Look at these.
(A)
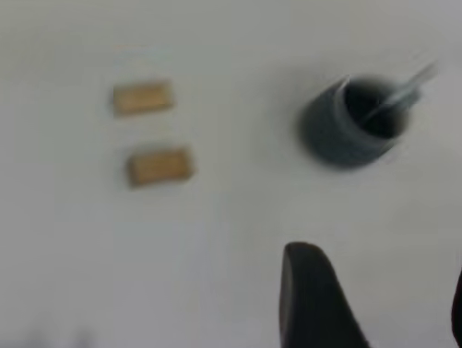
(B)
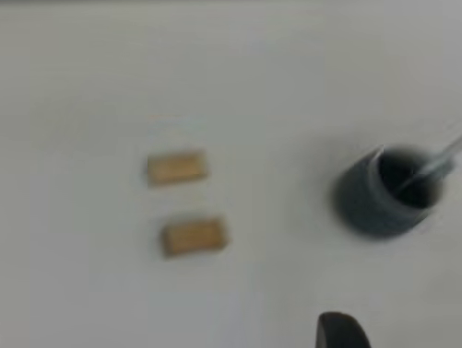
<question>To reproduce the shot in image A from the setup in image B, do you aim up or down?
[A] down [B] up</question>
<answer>A</answer>
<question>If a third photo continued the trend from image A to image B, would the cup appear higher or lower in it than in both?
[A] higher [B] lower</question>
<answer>B</answer>
